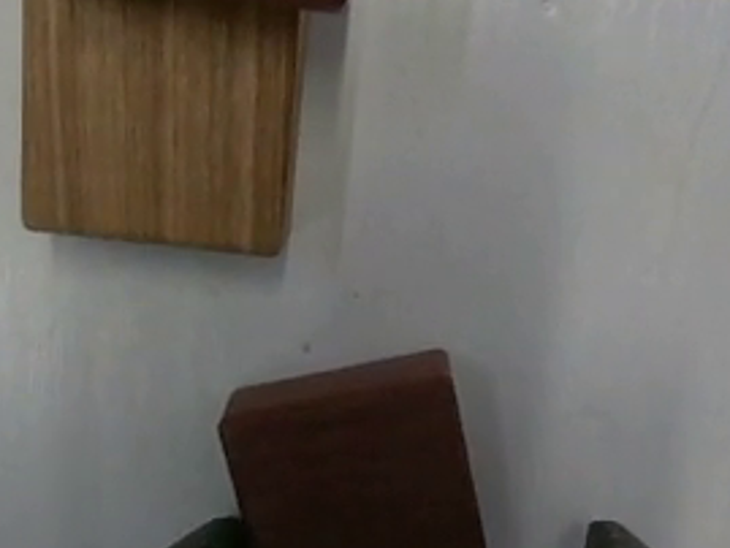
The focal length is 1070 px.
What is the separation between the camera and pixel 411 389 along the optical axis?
0.430 feet

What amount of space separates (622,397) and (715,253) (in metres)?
0.023

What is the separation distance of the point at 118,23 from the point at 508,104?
0.048 m

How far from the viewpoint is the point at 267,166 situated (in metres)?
0.125

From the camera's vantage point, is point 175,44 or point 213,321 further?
point 213,321

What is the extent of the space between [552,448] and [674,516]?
0.070 ft

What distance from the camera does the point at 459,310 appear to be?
0.467 feet

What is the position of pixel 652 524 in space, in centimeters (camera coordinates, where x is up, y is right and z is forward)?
(-3.6, 4.2, 14.8)

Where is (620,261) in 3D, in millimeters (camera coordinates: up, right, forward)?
(2, 34, 141)

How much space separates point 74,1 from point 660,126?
0.071m

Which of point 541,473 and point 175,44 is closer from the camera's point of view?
point 175,44

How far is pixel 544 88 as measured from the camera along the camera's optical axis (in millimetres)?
136

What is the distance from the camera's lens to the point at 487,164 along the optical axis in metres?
0.138

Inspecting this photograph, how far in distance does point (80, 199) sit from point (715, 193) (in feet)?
0.260

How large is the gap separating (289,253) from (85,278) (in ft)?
0.087

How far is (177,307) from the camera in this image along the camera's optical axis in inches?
5.63

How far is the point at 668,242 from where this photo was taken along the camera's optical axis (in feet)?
0.459

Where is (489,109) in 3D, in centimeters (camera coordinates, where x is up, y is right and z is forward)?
(2.0, 1.6, 13.7)

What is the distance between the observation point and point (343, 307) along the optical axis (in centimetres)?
14.3

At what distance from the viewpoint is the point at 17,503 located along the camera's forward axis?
149mm
